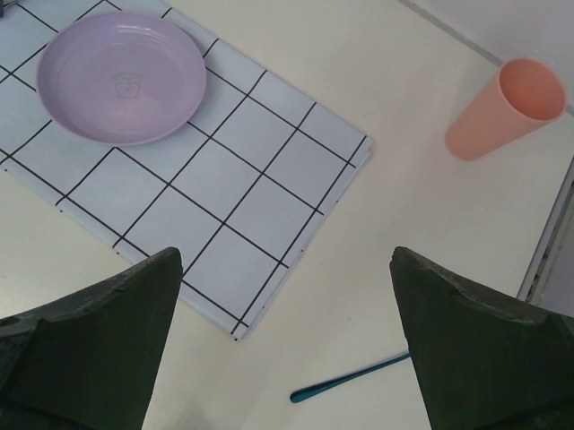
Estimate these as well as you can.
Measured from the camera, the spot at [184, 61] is 46.5cm away.
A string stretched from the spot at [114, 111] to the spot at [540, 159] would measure 61.3cm.
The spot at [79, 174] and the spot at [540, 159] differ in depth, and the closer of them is the spot at [79, 174].
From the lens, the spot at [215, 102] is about 46.9cm away.
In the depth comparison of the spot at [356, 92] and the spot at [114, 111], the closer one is the spot at [114, 111].
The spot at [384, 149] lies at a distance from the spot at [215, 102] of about 24.0cm.
